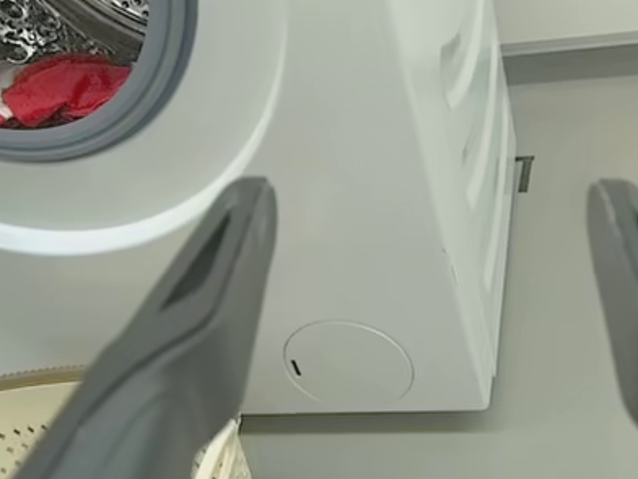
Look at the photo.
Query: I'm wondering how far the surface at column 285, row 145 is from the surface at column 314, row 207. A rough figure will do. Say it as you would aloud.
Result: fifty-one millimetres
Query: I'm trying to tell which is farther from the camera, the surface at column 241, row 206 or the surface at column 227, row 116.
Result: the surface at column 227, row 116
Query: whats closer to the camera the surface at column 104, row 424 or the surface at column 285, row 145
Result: the surface at column 104, row 424
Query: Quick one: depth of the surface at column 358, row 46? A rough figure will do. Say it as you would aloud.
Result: four hundred fifty-eight millimetres
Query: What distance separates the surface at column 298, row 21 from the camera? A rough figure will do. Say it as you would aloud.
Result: four hundred fifty-seven millimetres
